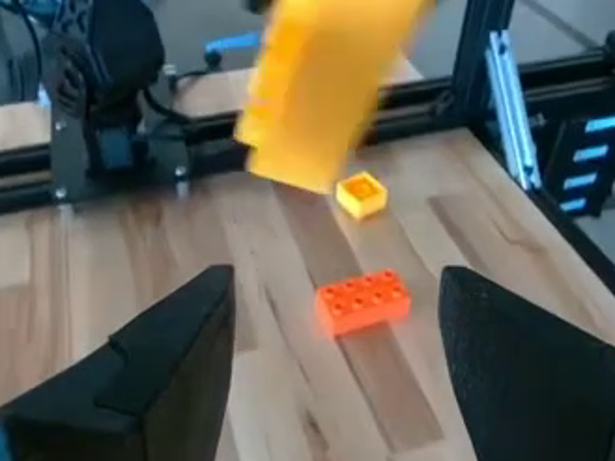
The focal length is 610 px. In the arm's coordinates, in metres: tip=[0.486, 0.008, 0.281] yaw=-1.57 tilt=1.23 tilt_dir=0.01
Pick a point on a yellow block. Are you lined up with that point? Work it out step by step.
Yellow block: pixel (348, 47)
Spot straight below the gripper: below the picture
Gap right in the picture ≈ 0.003 m
Gap up in the picture ≈ 0.048 m
Picture right, in the arm's axes = (cos(yaw), sin(yaw)) = (cos(-1.57), sin(-1.57)) = (0.001, -1.000)
Picture up, in the arm's axes = (-sin(yaw), cos(yaw)) = (1.000, 0.001)
Move = gap right × picture right + gap up × picture up = 0.003 × (0.001, -1.000) + 0.048 × (1.000, 0.001) = (0.048, -0.003) m
New position = tip + move = (0.486, 0.008) + (0.048, -0.003) = (0.534, 0.005) m
Length of the move = √(0.048² + (-0.003)²) = 0.048 m
Lined up (within 0.02 m)? 0.048 ≥ 0.02, so no
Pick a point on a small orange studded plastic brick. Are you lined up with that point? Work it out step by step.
Small orange studded plastic brick: pixel (359, 301)
Spot straight below the gripper: below the picture
Gap right in the picture ≈ 0.031 m
Gap up in the picture ≈ 0.225 m
Picture right, in the arm's axes = (cos(yaw), sin(yaw)) = (cos(-1.57), sin(-1.57)) = (0.001, -1.000)
Picture up, in the arm's axes = (-sin(yaw), cos(yaw)) = (1.000, 0.001)
Move = gap right × picture right + gap up × picture up = 0.031 × (0.001, -1.000) + 0.225 × (1.000, 0.001) = (0.225, -0.031) m
New position = tip + move = (0.486, 0.008) + (0.225, -0.031) = (0.711, -0.023) m
Length of the move = √(0.225² + (-0.031)²) = 0.227 m
Lined up (within 0.02 m)? 0.227 ≥ 0.02, so no
